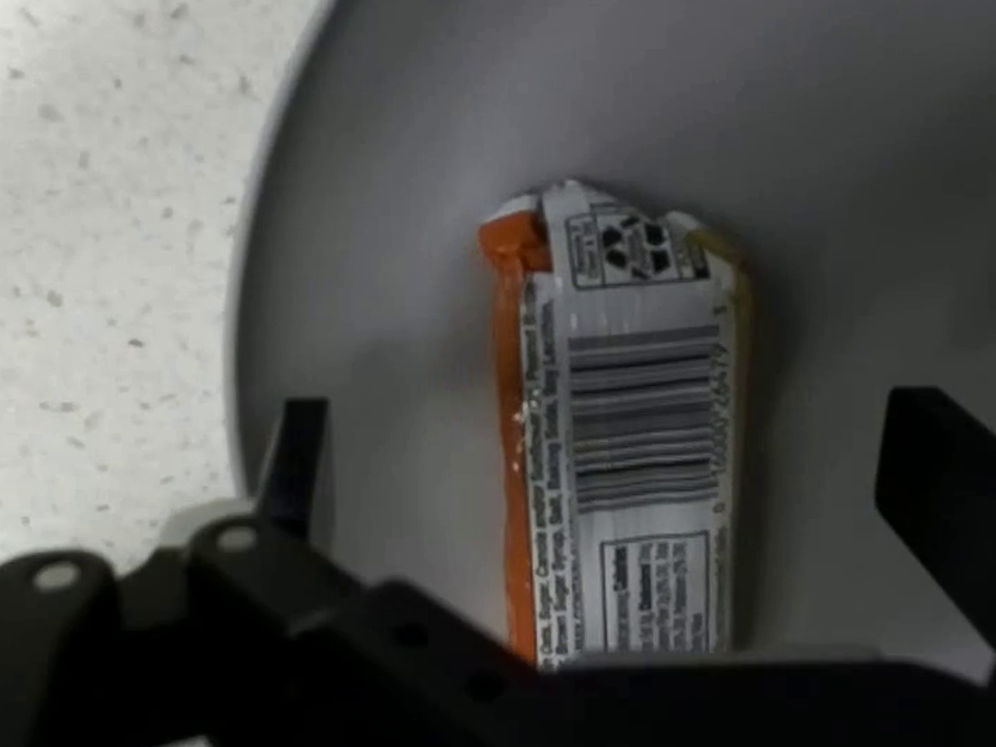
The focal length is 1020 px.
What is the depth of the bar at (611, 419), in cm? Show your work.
Actual size ≈ 4.0 cm
Edges: (502, 427), (739, 411)
Size in pixels = √((739 - 502)² + (427 - 411)²) = 238 px
Distance = focal length · actual size / size in pixels = 1020 · 4.0 / 238 = 17.1 cm
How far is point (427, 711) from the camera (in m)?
0.08
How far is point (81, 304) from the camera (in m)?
0.19
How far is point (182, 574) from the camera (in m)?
0.12
